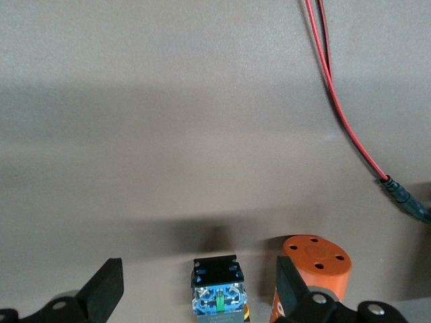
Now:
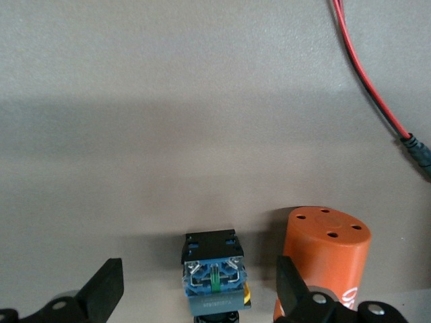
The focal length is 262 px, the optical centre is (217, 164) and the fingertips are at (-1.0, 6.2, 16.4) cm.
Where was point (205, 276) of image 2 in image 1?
[212, 298]
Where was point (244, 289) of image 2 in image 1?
[244, 308]
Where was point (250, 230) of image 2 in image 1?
[249, 256]
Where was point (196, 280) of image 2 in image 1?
[204, 302]
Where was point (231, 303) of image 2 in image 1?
[233, 320]
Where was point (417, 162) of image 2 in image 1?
[395, 199]
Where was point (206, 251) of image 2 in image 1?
[212, 277]
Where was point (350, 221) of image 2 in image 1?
[335, 251]
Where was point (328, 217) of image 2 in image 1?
[317, 246]
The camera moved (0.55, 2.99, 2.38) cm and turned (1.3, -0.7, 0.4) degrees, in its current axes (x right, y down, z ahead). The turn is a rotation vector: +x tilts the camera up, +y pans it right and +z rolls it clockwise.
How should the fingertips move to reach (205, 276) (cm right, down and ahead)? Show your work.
Match in image 1: (212, 298)
Lens distortion: small
Corrected for the turn = (212, 298) rotated by (-1.3, 0.7, -0.4) degrees = (216, 306)
Shift in y = 306 - 276 = 30 px
Pixels from centre = 306 - 164 = 142 px
Depth = (focal length * move down - pixels from centre * move ahead) / shift = (262 * 2.99 - 142 * 2.38) / 30 = (783.38 - 337.96) / 30 = 445.42 / 30 = 14.8 cm
Right of the camera = (x - centre x) * depth / focal length = (205 - 217) * 14.8 / 262 = -0.7 cm
Down from the camera = (y - centre y) * depth / focal length = (276 - 164) * 14.8 / 262 = 6.3 cm
From the fingertips = (right, down, depth) - fingertips = (-0.7, 6.3, 14.8) - (-1.0, 6.2, 16.4) = (0.3, 0.1, -1.6) cm
Would closing now pinch that exact spot? yes
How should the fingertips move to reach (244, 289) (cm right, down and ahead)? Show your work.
Match in image 1: (244, 308)
Lens distortion: small
Corrected for the turn = (244, 308) rotated by (-1.3, 0.7, -0.4) degrees = (249, 316)
Shift in y = 316 - 289 = 27 px
Pixels from centre = 316 - 164 = 152 px
Depth = (focal length * move down - pixels from centre * move ahead) / shift = (262 * 2.99 - 152 * 2.38) / 27 = (783.38 - 361.76) / 27 = 421.62 / 27 = 15.6 cm
Right of the camera = (x - centre x) * depth / focal length = (244 - 217) * 15.6 / 262 = 1.6 cm
Down from the camera = (y - centre y) * depth / focal length = (289 - 164) * 15.6 / 262 = 7.4 cm
From the fingertips = (right, down, depth) - fingertips = (1.6, 7.4, 15.6) - (-1.0, 6.2, 16.4) = (2.6, 1.2, -0.8) cm
Would closing now pinch that exact spot? maybe
